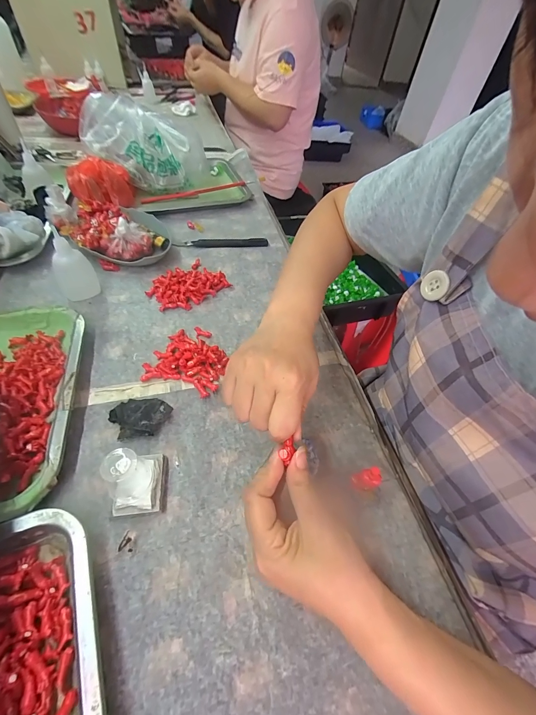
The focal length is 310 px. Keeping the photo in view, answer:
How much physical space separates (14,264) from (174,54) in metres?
1.626

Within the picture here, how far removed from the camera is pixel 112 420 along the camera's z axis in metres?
0.310

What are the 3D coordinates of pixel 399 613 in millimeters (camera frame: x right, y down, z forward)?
(83, 162, 195)

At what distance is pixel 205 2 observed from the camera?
1215mm

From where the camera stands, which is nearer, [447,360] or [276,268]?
[447,360]

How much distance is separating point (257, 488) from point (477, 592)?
0.244 metres

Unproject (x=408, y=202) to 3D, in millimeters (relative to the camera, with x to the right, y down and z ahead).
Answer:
(126, -139, 275)

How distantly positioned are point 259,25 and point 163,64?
0.679 meters

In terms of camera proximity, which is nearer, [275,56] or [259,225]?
[259,225]

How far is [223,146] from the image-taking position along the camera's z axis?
80.3cm

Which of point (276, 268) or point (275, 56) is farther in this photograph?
point (275, 56)

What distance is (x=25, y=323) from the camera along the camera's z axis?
1.208 feet

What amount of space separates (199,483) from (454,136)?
352 mm

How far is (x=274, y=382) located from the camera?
0.234m

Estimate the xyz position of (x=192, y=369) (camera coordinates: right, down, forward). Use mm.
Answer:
(-86, 13, 352)

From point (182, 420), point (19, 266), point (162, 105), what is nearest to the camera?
point (182, 420)

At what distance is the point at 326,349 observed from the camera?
15.52 inches

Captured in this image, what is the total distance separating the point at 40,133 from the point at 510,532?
1.127 meters

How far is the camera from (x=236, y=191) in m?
0.626

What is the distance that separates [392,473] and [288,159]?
42.27 inches

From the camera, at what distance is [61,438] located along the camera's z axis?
10.95 inches

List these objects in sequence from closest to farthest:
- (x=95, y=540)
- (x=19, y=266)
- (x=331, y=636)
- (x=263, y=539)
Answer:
(x=263, y=539), (x=331, y=636), (x=95, y=540), (x=19, y=266)

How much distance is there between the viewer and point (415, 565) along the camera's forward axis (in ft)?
0.834
